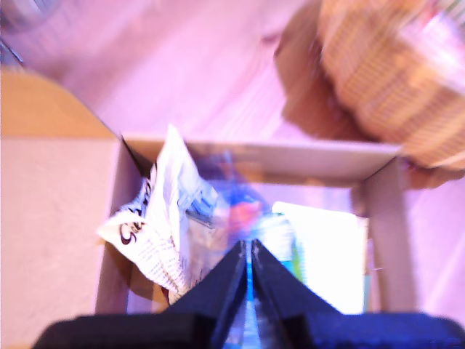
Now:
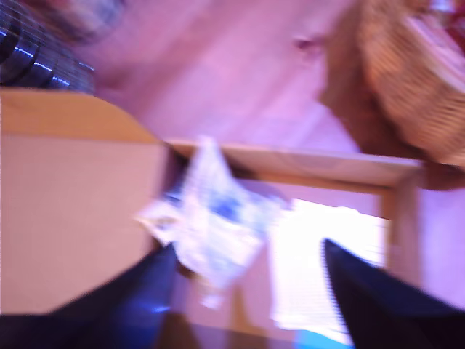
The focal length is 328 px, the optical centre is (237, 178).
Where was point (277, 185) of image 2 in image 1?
[249, 185]
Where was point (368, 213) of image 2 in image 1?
[345, 210]
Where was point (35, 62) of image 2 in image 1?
out of view
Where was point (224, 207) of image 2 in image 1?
[195, 208]
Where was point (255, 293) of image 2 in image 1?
hidden
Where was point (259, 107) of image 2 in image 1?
[222, 103]
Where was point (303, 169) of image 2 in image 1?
[277, 166]
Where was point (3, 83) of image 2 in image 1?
out of view
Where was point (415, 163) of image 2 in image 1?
[396, 153]
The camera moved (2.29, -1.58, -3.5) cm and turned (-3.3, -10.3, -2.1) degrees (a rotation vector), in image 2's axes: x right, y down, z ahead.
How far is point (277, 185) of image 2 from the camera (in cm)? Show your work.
Same point in image 1: (249, 185)
Lens distortion: small
Without the rotation = (249, 185) rotated by (3.3, 10.3, 2.1) degrees = (309, 168)
Parallax in x = 309 − 277 = 32 px
Pixels from centre = 309 − 237 = 72 px
Depth = (focal length × move right − pixels from centre × move ahead) ÷ parallax = (328 × 2.29 − 72 × (-3.5)) ÷ 32 = (751.12 − (-252)) ÷ 32 = 1003.12 ÷ 32 = 31.3 cm
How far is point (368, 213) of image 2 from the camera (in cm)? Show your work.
Same point in image 1: (345, 210)
Lens distortion: small
Without the rotation = (345, 210) rotated by (3.3, 10.3, 2.1) degrees = (414, 198)
Parallax in x = 414 − 368 = 46 px
Pixels from centre = 414 − 237 = 177 px
Depth = (focal length × move right − pixels from centre × move ahead) ÷ parallax = (328 × 2.29 − 177 × (-3.5)) ÷ 46 = (751.12 − (-619.5)) ÷ 46 = 1370.62 ÷ 46 = 29.8 cm
